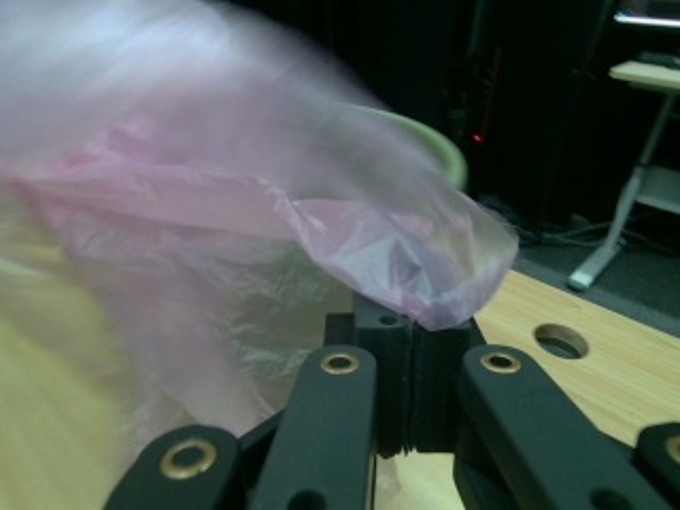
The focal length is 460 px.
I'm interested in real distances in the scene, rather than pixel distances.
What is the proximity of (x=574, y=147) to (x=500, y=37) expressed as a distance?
0.578m

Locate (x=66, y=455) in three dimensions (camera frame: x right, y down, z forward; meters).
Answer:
(-0.177, 0.131, 0.304)

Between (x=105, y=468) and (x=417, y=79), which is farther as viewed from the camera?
(x=417, y=79)

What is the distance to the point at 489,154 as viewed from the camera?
2.057m

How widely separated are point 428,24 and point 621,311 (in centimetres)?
115.7

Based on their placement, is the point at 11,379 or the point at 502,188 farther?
the point at 502,188

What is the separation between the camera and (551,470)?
48 millimetres

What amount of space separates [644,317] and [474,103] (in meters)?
1.090

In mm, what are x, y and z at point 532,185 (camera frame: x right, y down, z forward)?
(749, -269, 1770)

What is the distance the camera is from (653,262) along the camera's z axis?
71.45 inches

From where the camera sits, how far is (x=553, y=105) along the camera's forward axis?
5.243ft

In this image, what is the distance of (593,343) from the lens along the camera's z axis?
16.67 inches

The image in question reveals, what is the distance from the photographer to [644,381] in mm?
384

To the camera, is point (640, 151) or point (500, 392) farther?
point (640, 151)

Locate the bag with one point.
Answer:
(258, 224)

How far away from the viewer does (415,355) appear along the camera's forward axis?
80 millimetres

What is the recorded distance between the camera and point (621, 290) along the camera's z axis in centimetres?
164.5

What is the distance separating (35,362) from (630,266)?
1975 millimetres
